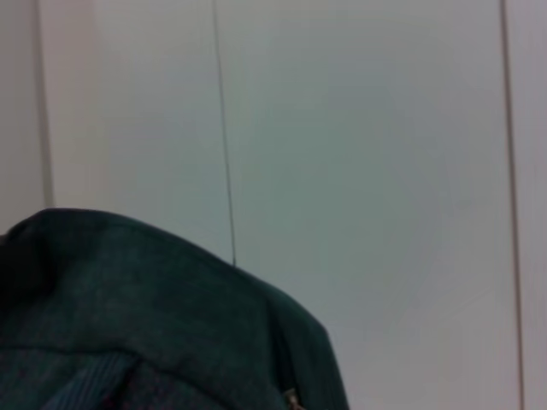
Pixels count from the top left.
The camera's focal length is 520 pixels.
> Can you measure point column 205, row 94 to point column 266, row 237, in cm? Answer in a sentence.
In the real scene, point column 205, row 94 and point column 266, row 237 are separated by 15.2 cm, point to point.
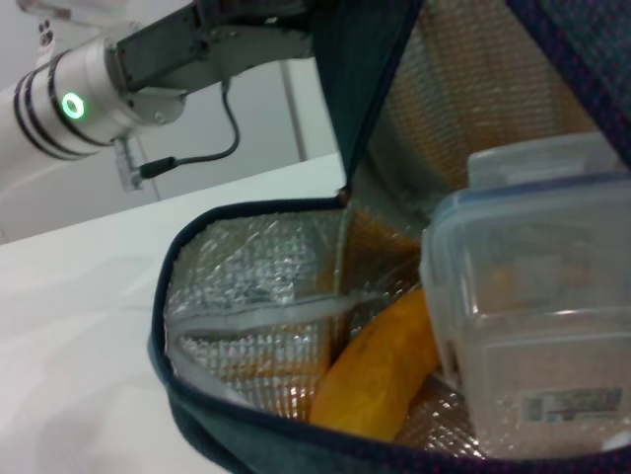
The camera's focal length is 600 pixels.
> Can you measure point column 163, row 215 to point column 99, row 460, in cm? Answer in a sentence.
In the real scene, point column 163, row 215 and point column 99, row 460 are separated by 37.2 cm, point to point.
